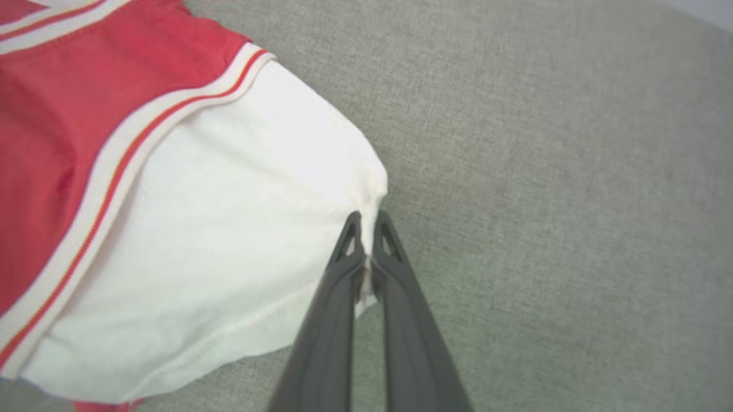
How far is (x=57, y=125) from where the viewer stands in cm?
12.6

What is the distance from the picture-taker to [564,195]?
14.3 centimetres

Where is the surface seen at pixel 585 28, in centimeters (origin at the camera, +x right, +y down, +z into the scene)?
(13.9, -11.1, 17.0)

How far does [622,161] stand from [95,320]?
0.268 metres

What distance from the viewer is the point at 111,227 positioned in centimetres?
12.0

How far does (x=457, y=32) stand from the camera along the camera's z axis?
16.0 cm

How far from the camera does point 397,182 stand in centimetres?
13.8

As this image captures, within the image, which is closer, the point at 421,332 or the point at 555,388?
the point at 421,332

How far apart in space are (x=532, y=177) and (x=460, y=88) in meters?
0.061

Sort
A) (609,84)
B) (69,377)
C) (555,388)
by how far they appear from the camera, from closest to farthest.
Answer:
1. (69,377)
2. (555,388)
3. (609,84)

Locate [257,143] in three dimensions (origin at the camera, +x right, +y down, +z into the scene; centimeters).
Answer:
(-5.1, -2.8, 13.1)

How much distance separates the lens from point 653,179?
149mm

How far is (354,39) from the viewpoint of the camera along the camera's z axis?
0.507 feet

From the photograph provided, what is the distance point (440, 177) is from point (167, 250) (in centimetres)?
13.1

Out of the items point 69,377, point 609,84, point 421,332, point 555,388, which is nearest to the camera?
point 421,332

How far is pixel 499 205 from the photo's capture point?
0.456ft

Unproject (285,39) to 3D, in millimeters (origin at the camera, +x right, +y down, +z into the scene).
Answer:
(-44, -90, 152)

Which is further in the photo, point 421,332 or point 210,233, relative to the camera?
point 210,233

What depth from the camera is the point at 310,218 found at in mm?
122

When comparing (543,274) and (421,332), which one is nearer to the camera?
(421,332)

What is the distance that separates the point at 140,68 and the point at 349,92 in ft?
0.347

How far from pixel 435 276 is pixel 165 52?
0.580 feet

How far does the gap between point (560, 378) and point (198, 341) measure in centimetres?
16.4
